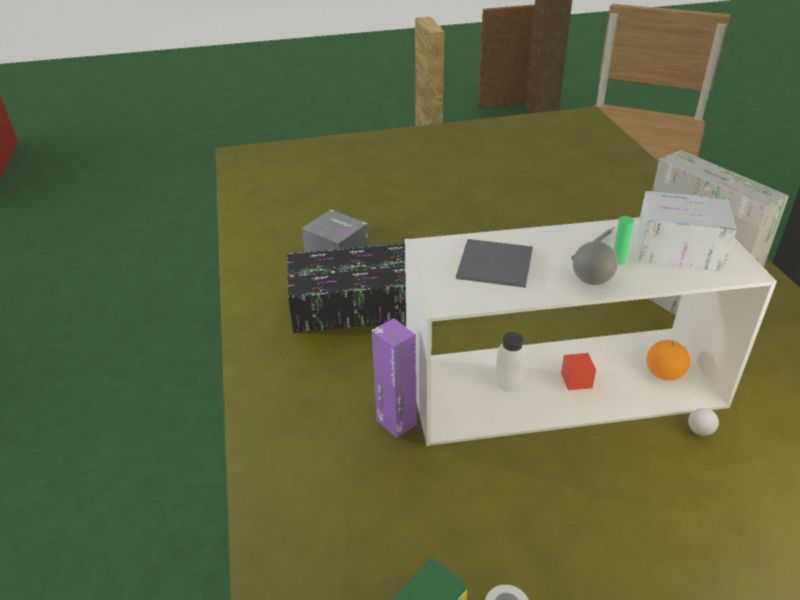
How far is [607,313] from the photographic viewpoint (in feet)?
4.146

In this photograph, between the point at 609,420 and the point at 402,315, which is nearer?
the point at 609,420

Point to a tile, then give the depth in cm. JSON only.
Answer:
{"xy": [495, 263], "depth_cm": 97.1}

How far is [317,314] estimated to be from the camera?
1219 millimetres

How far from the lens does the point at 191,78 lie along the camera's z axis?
4.520 metres

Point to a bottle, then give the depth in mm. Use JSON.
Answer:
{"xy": [510, 363], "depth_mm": 1072}

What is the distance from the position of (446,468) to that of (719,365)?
1.472 feet

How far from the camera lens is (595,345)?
118.9 centimetres

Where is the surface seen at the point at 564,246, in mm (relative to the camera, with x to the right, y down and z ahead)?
(232, -75, 1011)

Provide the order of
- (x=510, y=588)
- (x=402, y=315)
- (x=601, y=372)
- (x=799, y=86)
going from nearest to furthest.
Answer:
(x=510, y=588) → (x=601, y=372) → (x=402, y=315) → (x=799, y=86)

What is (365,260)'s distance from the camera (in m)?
1.271

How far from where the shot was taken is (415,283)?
96.8cm

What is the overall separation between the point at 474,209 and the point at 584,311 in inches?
15.61

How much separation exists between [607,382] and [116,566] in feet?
4.458

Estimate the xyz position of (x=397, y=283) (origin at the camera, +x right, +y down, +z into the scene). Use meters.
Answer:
(-0.004, -0.028, 1.214)

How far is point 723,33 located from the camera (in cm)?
257.7

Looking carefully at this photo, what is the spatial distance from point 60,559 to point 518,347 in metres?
1.419

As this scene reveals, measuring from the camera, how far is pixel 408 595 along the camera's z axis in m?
0.806

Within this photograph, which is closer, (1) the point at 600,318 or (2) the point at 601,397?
(2) the point at 601,397
